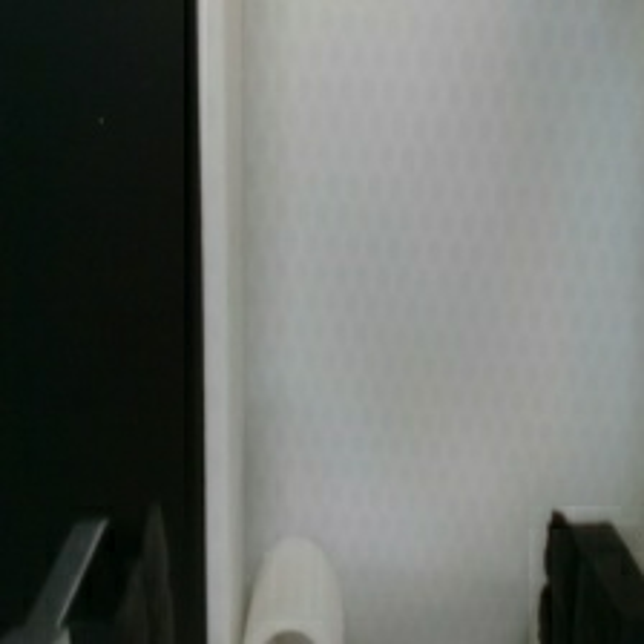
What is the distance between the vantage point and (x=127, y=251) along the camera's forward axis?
153mm

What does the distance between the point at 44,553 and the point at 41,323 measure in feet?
0.163

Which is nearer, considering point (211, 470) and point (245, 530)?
point (211, 470)

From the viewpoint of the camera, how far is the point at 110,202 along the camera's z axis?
151mm

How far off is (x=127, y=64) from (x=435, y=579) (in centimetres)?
14.4

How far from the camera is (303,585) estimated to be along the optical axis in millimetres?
149

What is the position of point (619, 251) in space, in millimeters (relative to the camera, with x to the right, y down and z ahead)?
(96, -12, 149)

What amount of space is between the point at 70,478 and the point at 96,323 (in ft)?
0.115

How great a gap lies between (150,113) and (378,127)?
7.3 centimetres

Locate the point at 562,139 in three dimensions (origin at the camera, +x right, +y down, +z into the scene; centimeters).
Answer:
(7.5, -3.2, 14.5)

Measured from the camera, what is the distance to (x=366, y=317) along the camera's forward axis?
0.503ft

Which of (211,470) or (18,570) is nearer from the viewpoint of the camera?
(211,470)

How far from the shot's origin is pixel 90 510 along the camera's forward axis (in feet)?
0.543

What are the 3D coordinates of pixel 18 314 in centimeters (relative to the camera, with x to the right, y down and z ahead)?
(-10.6, 0.0, 15.6)

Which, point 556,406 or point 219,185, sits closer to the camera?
point 219,185

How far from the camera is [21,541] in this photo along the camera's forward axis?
168mm

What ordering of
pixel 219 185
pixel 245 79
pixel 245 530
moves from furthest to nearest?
pixel 245 530 → pixel 245 79 → pixel 219 185

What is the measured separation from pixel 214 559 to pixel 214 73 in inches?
3.17

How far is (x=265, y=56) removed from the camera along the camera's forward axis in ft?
0.468

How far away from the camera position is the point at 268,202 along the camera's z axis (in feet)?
0.488

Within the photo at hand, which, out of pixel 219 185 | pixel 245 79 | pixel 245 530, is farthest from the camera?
pixel 245 530

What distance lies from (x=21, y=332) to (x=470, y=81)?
157 millimetres

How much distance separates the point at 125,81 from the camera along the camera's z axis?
146mm
